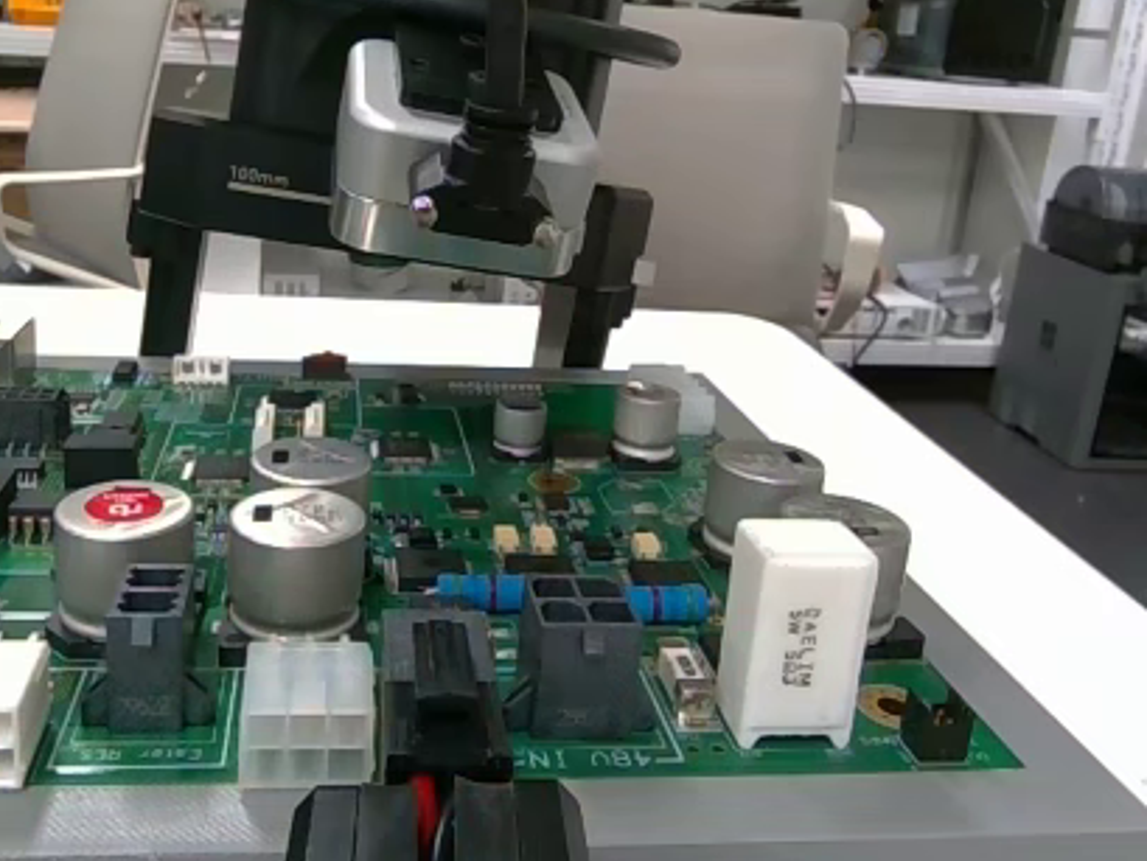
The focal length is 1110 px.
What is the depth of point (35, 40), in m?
2.288
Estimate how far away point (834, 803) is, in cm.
12.2
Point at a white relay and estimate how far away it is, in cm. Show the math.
Position in the image: (797, 624)
Endpoints: (783, 740), (808, 520)
Size in pixels = √((808 - 783)² + (740 - 520)²) = 221 px
True size ≈ 2.6 cm
Distance from the camera = focal length · true size / size in pixels = 1110 · 2.6 / 221 = 13.1 cm
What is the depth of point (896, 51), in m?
2.795
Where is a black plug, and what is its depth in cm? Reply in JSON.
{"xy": [441, 705], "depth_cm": 11.1}
